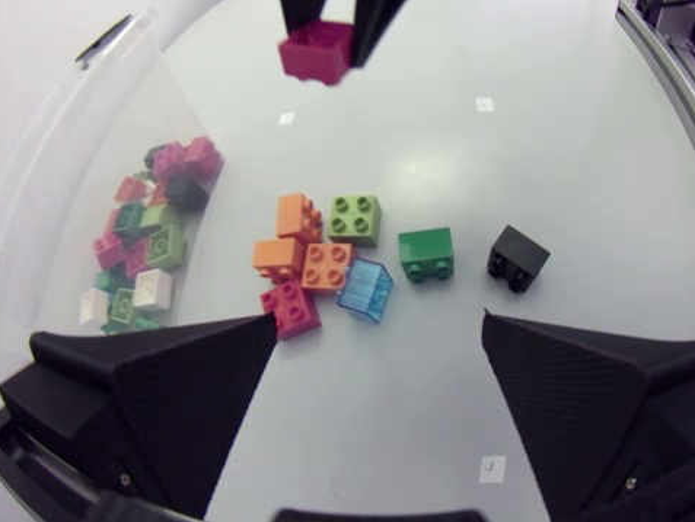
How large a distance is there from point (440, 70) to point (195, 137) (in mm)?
246

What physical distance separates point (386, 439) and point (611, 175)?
25.4 cm

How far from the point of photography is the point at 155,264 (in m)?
0.238

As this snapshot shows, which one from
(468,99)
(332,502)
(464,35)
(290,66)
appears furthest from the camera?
(464,35)

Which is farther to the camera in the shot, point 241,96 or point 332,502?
point 241,96

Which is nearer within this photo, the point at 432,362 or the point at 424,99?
the point at 432,362

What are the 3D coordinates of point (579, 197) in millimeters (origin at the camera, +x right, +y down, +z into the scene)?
(169, -44, 196)

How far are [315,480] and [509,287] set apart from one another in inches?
7.08

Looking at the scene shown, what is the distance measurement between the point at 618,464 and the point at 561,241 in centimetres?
19.3

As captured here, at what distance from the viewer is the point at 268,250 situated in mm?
220

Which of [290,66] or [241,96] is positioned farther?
[241,96]

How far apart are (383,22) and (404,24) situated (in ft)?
0.948

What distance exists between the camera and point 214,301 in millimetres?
259

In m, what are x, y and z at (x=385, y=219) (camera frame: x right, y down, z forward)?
(0.027, -0.030, 0.238)

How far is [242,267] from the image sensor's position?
0.859 feet

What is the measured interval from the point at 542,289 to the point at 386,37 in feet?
1.083

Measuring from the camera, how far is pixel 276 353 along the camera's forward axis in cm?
22.6

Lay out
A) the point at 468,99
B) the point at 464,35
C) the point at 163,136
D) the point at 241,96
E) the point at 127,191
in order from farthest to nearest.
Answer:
the point at 241,96 > the point at 464,35 > the point at 468,99 > the point at 163,136 > the point at 127,191

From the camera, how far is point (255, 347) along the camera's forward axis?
3.79 inches

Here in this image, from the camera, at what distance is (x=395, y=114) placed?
27.4cm

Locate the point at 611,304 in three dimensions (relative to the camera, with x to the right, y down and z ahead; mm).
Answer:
(172, 32, 166)

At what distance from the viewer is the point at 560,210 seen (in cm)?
19.8

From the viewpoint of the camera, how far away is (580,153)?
0.207 metres
